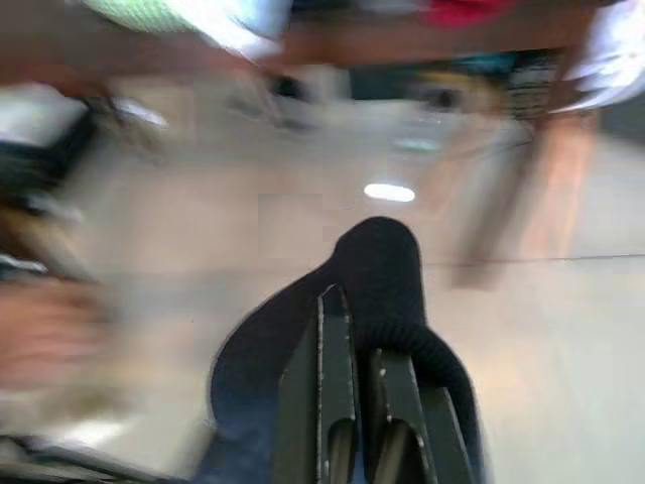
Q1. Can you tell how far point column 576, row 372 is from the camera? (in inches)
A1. 33.8

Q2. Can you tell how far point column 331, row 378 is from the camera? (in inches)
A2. 2.8

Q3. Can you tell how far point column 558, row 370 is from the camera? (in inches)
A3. 34.0

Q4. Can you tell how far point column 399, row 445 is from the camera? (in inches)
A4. 2.6

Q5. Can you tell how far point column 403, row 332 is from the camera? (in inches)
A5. 3.1

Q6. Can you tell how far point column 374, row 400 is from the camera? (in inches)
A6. 2.8

